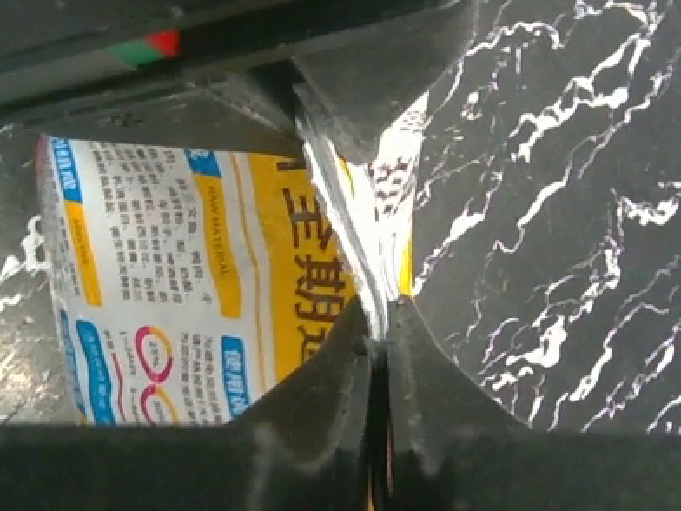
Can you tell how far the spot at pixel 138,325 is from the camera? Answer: 21.3 cm
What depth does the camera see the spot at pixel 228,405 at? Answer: 19.9 cm
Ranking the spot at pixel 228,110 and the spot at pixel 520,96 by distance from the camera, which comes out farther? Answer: the spot at pixel 520,96
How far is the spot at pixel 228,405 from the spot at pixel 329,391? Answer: 11.4 cm
